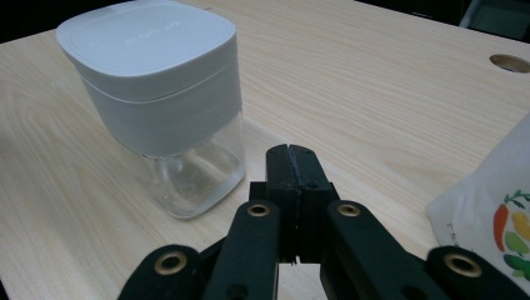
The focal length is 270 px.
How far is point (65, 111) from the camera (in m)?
0.272
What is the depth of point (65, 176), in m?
0.216
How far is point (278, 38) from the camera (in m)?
0.393
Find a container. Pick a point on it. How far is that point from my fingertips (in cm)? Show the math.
Where the fingertips would meet: at (286, 165), depth ≈ 11.2 cm
Container: at (149, 49), depth ≈ 12.3 cm
Forward = object depth - fingertip depth = 12.3 - 11.2 = 1.1 cm
Right of the fingertips ≈ -6.1 cm
Down from the fingertips ≈ -5.2 cm
Distance = sqrt(forward^2 + right^2 + down^2) = sqrt(1.1^2 + (-6.1)^2 + (-5.2)^2) = 8.1 cm
